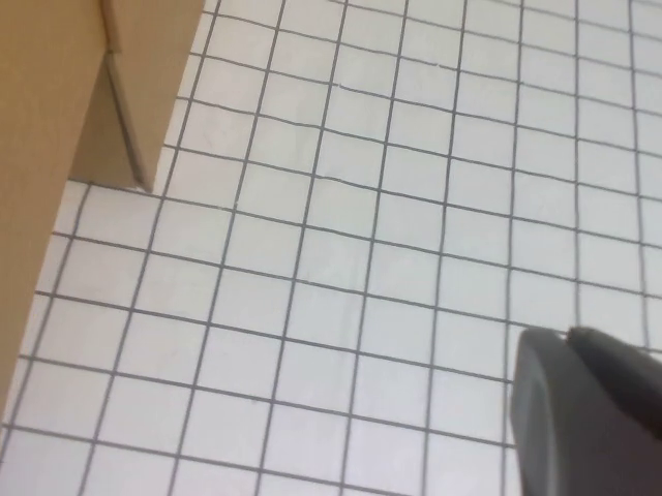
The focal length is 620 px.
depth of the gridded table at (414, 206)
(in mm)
Looks like 440 millimetres.
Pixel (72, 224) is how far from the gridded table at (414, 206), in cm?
Around 22.9 centimetres.
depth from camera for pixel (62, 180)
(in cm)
Around 26.4 centimetres.
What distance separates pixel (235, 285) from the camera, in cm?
40.4 centimetres.
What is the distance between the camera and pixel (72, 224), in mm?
409 millimetres, roughly.
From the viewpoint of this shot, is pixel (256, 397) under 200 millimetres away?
No.
